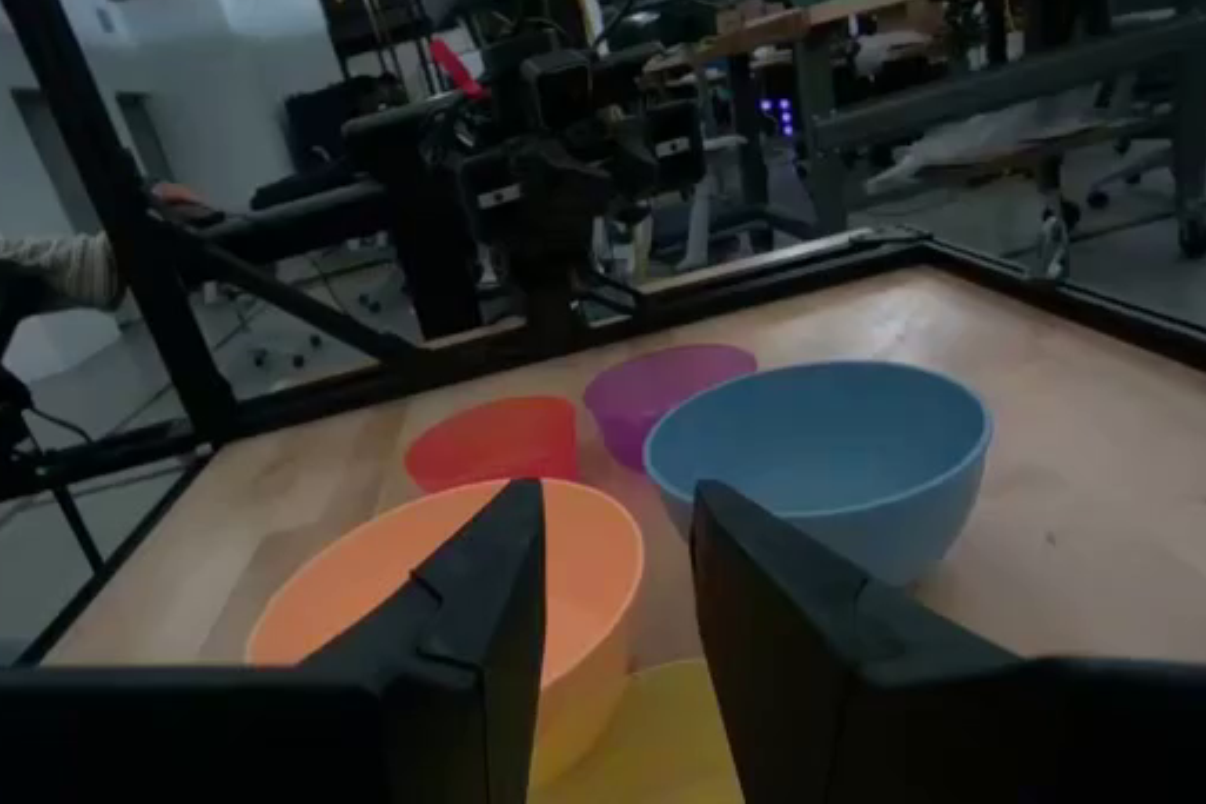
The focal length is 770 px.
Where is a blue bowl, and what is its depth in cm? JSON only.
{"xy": [845, 440], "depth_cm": 40.1}
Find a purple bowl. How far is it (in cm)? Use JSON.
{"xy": [647, 384], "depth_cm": 57.6}
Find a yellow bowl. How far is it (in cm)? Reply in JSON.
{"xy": [657, 760], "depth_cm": 28.9}
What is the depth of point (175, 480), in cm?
73.9
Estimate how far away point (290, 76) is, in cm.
501.0
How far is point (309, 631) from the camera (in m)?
0.337
